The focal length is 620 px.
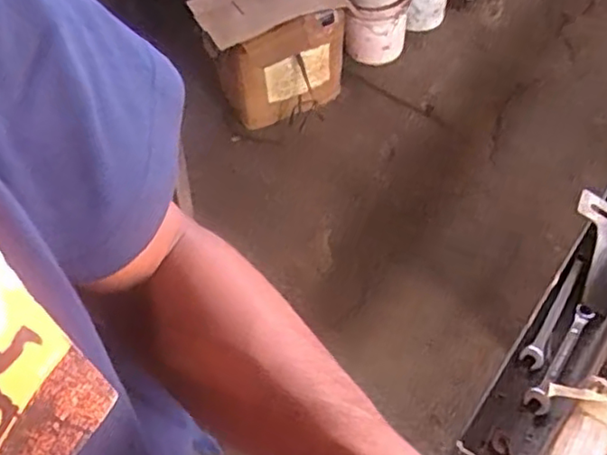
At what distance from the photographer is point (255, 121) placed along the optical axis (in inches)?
70.99

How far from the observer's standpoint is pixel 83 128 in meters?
0.26

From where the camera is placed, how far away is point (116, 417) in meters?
0.28

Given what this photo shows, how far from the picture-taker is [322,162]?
1.81m

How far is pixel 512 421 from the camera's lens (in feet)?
1.74

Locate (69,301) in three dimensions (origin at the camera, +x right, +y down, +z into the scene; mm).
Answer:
(-95, 30, 252)

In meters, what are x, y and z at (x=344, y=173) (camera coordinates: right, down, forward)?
(0.119, -0.155, 1.794)

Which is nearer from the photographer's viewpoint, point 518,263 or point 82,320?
point 82,320

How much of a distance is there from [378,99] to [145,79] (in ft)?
5.64

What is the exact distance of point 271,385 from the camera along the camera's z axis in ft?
0.95

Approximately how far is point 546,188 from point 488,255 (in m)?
0.28

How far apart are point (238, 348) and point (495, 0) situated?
2204mm

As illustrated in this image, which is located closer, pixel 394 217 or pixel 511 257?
pixel 511 257

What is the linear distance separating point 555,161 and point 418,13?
0.65 m

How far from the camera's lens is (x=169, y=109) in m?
0.33

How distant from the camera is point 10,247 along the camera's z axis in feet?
0.74

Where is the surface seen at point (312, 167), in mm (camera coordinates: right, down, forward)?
(27, -174, 1796)

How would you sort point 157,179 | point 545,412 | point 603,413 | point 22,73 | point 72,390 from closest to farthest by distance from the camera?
point 22,73
point 72,390
point 157,179
point 603,413
point 545,412

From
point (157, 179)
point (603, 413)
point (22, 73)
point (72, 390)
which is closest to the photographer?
point (22, 73)

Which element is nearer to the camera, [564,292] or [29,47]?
[29,47]

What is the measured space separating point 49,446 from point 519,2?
237.1 centimetres

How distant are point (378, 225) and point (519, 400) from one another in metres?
1.15

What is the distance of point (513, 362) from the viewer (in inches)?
22.15
